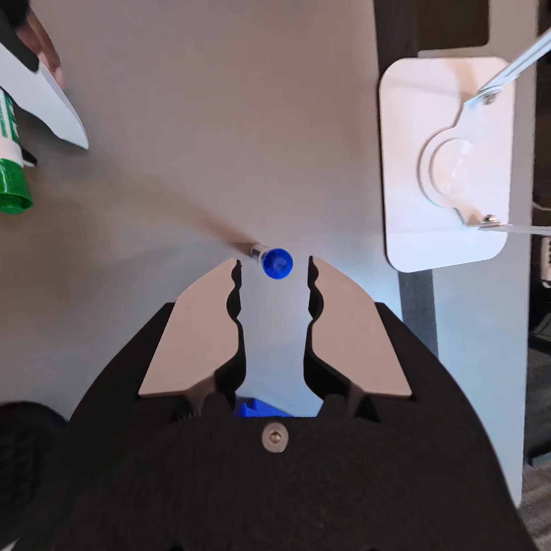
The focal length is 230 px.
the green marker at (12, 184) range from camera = 12.6 cm
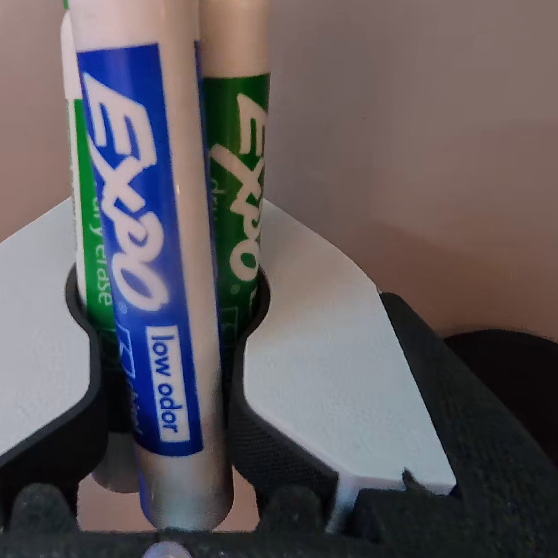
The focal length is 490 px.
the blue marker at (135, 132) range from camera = 5.9 cm
